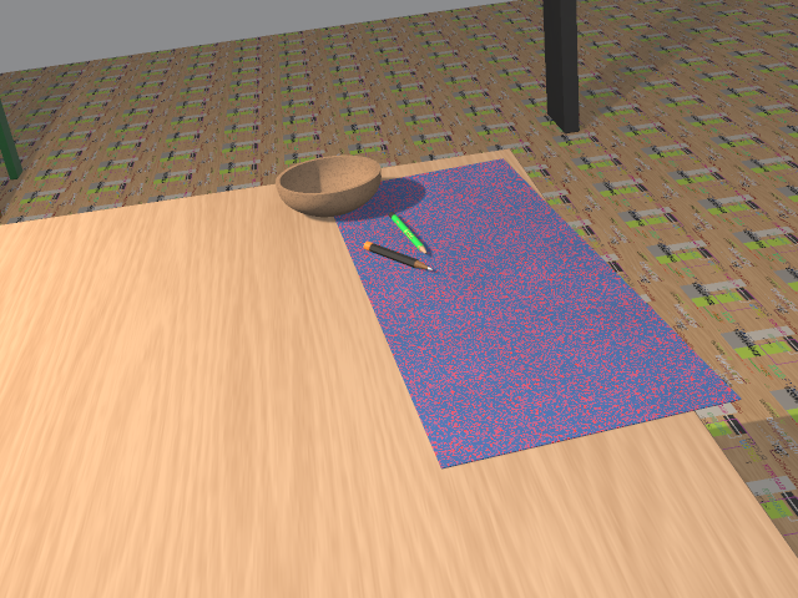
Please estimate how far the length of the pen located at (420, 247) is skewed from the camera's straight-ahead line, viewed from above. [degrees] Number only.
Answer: 15
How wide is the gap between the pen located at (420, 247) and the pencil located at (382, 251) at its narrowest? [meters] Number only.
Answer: 0.018
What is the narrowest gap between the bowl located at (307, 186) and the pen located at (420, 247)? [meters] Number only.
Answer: 0.032
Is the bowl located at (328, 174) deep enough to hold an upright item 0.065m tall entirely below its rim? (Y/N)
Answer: N
